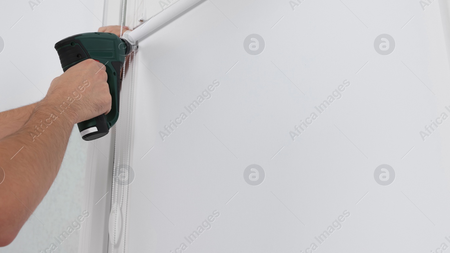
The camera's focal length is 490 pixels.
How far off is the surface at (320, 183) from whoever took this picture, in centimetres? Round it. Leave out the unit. 55
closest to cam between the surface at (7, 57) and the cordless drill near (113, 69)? cordless drill near (113, 69)
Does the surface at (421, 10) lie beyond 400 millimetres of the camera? yes
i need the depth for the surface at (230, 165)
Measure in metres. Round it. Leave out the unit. 0.63
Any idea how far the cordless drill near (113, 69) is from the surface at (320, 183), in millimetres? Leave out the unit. 360
